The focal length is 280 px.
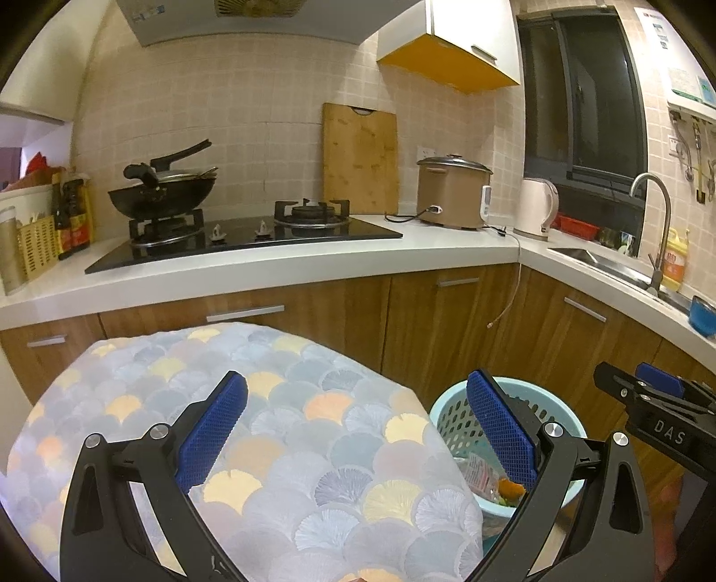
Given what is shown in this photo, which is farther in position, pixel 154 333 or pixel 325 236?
pixel 325 236

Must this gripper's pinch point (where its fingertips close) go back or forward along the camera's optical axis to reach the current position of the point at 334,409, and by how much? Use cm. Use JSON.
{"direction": "forward", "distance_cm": 16.9}

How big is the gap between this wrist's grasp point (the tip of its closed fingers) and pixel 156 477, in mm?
101

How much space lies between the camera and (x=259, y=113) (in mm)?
785

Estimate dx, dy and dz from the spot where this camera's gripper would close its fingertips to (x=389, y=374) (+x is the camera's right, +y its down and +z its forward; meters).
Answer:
(0.083, 0.169, 0.565)

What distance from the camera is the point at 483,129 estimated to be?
3.463 ft

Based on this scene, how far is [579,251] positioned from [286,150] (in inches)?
46.52

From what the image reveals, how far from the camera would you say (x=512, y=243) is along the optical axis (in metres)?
0.748

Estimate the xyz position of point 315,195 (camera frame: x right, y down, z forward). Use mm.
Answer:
(-162, -388, 1003)

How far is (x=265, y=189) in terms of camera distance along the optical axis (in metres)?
0.913

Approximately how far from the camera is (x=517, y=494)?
1.139 feet

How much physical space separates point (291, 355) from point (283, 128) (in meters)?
0.857

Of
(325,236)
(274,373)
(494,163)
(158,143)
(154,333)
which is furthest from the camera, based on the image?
(494,163)

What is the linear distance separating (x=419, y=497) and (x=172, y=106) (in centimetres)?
119.1

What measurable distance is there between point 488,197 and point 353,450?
2.920 feet

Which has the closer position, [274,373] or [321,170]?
[274,373]

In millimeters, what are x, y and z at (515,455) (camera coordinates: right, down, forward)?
(50, 51, 67)

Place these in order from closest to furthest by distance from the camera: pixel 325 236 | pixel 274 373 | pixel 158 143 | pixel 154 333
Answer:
pixel 274 373 < pixel 154 333 < pixel 325 236 < pixel 158 143

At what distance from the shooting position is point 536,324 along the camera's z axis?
705mm

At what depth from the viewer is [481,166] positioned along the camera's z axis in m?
0.786

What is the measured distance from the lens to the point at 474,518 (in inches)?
6.90

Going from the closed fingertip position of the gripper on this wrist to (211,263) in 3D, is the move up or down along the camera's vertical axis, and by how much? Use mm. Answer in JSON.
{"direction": "up", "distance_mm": 90}

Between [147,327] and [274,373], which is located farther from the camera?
[147,327]

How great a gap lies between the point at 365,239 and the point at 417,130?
0.807 m

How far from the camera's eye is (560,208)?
104.1cm

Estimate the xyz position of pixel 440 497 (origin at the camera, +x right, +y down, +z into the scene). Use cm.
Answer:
(7.7, 18.8, 19.9)

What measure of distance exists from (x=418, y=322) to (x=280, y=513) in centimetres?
54.9
